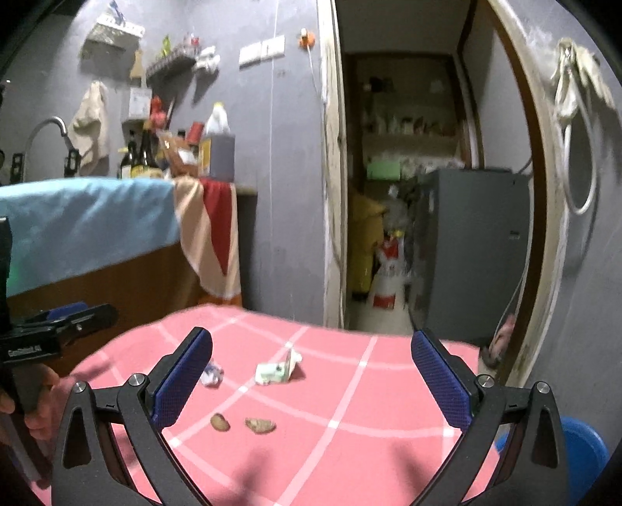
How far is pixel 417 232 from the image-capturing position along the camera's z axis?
4.085 ft

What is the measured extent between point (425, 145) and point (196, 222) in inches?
70.95

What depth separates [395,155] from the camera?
1.659 m

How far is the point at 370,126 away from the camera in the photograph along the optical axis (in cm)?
165.2

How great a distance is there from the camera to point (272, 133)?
632 millimetres

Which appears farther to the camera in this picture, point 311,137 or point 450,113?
point 450,113

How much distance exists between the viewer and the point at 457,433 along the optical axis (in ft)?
0.427

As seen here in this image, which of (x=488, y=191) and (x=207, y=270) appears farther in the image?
(x=488, y=191)

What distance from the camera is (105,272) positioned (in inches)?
10.42

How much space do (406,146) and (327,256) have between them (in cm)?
147.6

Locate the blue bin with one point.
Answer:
(583, 452)

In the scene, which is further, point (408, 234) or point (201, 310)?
point (408, 234)

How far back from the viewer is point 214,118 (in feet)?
1.775

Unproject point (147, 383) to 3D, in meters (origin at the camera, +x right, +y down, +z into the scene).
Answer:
(-0.055, 0.043, 0.060)

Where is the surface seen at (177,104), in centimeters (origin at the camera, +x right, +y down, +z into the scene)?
(-54.0, -63.9, 72.0)

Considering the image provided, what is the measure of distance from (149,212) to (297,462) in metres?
0.410

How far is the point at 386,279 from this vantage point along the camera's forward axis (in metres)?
1.499

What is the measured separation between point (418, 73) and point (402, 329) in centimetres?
202.0
